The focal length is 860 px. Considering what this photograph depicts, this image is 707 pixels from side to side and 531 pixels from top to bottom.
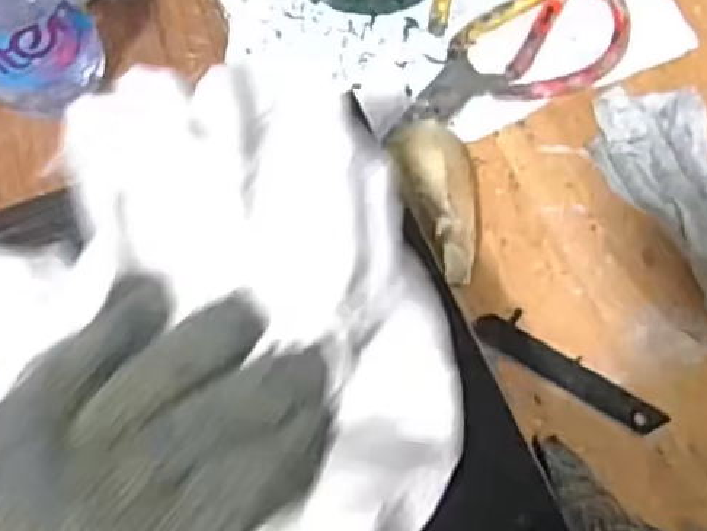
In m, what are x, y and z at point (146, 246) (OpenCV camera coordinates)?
(-0.077, -0.008, 0.316)

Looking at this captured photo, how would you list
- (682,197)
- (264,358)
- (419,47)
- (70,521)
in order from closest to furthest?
(70,521)
(264,358)
(682,197)
(419,47)

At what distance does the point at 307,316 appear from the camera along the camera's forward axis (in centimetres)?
30.1

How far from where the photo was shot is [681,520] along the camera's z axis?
40.3cm

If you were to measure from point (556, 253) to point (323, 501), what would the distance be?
25.8 cm

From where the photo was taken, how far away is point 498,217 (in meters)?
0.47

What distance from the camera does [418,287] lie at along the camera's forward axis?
295 mm

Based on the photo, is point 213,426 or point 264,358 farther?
point 264,358

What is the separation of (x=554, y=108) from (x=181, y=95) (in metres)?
0.25

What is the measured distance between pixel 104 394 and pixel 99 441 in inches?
0.65

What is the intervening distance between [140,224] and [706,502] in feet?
0.92

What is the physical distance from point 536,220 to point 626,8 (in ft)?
0.53

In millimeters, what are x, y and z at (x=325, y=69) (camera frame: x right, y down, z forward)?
(-17, -120, 511)

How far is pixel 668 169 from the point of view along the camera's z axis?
1.519 feet

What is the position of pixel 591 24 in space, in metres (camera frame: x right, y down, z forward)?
(0.147, -0.149, 0.516)

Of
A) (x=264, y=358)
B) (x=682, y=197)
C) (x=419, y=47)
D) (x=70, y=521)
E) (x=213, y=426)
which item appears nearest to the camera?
(x=70, y=521)

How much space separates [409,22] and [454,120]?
0.08m

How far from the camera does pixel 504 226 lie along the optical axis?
46.6cm

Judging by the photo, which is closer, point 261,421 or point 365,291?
point 261,421

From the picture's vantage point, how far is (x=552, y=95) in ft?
1.62

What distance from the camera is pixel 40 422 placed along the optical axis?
0.26 m

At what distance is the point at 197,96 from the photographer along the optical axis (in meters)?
0.33

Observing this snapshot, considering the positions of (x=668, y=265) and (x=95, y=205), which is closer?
(x=95, y=205)
